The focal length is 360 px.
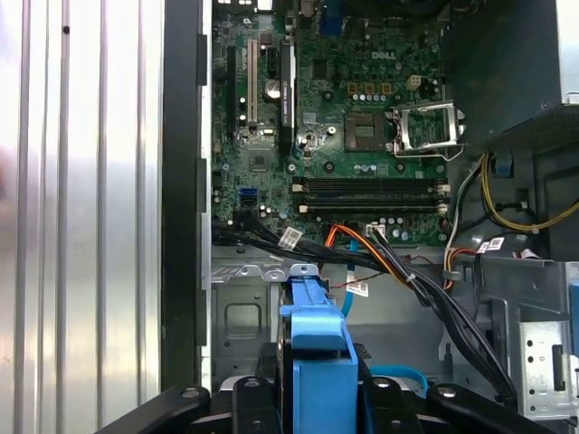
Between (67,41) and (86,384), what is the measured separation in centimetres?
36.2

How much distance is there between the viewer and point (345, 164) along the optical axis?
0.372 m

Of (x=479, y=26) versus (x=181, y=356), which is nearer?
(x=181, y=356)

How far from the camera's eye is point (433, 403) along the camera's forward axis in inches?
4.37

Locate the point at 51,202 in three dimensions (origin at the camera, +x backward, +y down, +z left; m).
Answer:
(-0.368, -0.020, 0.246)

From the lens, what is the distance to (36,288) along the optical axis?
0.361 metres

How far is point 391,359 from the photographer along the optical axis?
0.381 metres

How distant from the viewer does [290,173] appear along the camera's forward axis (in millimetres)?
367

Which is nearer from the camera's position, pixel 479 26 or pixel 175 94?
pixel 175 94

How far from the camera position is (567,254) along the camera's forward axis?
35.3 cm

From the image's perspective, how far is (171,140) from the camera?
20.3 centimetres

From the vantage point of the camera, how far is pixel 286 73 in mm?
303

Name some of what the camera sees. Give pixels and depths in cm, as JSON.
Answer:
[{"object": "metal bay floor", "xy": [237, 312], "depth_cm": 37.0}]

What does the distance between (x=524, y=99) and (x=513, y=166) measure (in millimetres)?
142

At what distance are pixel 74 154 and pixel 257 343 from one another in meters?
0.275

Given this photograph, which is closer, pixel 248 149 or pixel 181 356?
pixel 181 356

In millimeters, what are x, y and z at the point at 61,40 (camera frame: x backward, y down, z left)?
(-381, -196, 243)

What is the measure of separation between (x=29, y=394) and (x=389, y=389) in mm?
395
